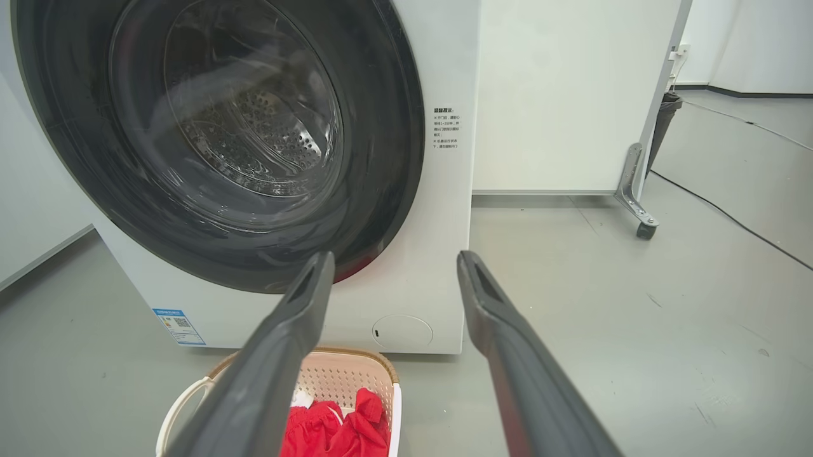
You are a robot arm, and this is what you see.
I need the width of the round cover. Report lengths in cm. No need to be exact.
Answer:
10 centimeters
